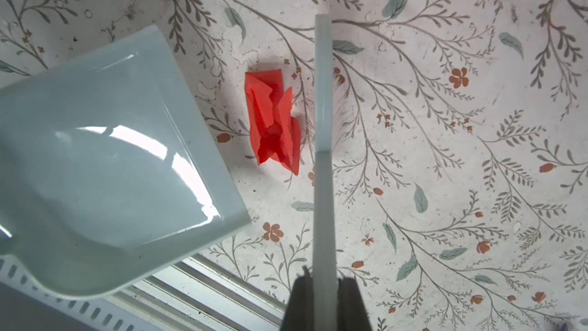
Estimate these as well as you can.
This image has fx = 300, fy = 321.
If you guide a person facing the camera toward the dustpan near (87, 166) by clock directions, with 12 straight ahead, is it closer to 9 o'clock or 3 o'clock?
(A) 9 o'clock
(B) 3 o'clock
(B)
When swapping the red scrap near (273, 119) and the dustpan near (87, 166), which object travels toward the right of the frame: the dustpan near (87, 166) or the red scrap near (273, 119)?
(A) the red scrap
(B) the dustpan
(B)
